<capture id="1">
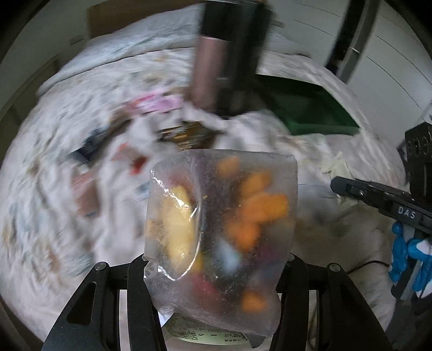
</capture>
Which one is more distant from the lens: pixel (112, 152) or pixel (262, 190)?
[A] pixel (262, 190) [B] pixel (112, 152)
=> [B] pixel (112, 152)
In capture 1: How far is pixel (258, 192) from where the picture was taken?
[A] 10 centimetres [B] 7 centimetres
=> [B] 7 centimetres
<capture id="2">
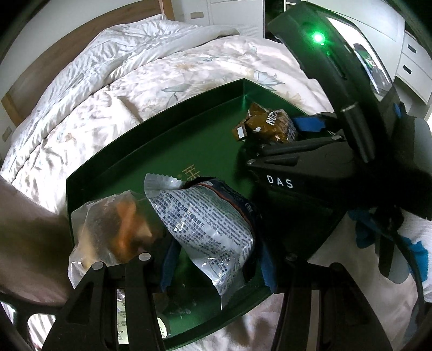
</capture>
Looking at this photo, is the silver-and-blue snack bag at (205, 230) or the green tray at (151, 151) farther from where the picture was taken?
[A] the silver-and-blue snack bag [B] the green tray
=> [B] the green tray
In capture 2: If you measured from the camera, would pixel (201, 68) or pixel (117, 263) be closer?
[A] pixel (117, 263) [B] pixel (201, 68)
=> [A] pixel (117, 263)
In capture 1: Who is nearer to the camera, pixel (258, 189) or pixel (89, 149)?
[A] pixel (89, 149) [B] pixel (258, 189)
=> [B] pixel (258, 189)
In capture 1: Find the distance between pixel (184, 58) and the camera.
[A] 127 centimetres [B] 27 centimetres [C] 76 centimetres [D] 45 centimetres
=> [D] 45 centimetres
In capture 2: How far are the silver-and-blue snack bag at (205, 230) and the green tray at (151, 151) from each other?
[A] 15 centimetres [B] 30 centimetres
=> [A] 15 centimetres
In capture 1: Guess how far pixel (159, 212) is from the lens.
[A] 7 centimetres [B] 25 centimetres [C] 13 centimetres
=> [A] 7 centimetres
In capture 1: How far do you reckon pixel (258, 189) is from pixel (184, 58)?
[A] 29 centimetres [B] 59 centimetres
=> [B] 59 centimetres
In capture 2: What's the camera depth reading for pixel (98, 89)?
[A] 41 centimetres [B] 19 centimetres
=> [A] 41 centimetres
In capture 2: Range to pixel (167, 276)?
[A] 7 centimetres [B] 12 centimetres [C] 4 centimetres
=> [A] 7 centimetres
